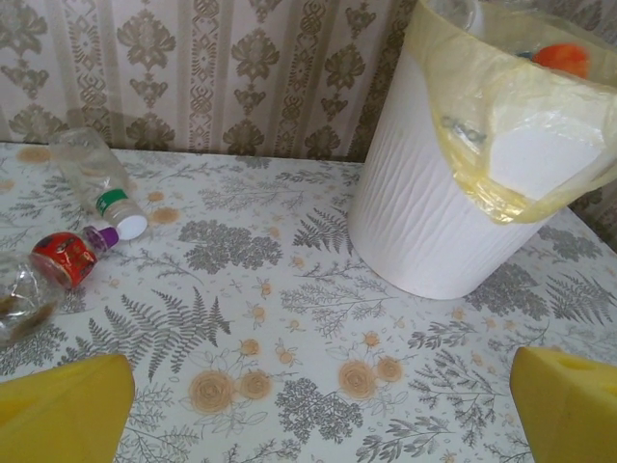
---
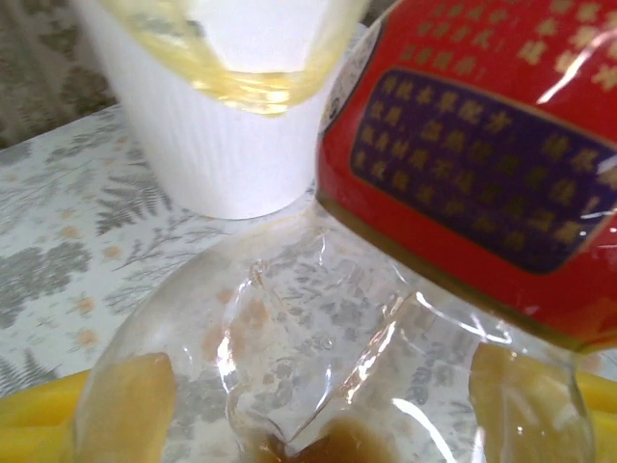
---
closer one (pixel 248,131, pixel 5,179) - pixel 248,131
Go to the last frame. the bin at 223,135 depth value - 32.7 centimeters
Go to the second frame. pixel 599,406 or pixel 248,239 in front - pixel 599,406
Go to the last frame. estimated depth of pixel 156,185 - 46.3 centimeters
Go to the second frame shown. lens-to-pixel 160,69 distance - 27.3 centimeters
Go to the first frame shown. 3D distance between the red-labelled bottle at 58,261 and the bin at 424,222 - 37.1 centimeters
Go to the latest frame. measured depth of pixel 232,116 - 30.6 centimeters
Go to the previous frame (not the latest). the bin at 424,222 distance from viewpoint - 41.5 centimeters
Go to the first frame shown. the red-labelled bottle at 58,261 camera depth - 35.0 centimeters
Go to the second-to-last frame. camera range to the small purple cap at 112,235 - 40.4 centimeters
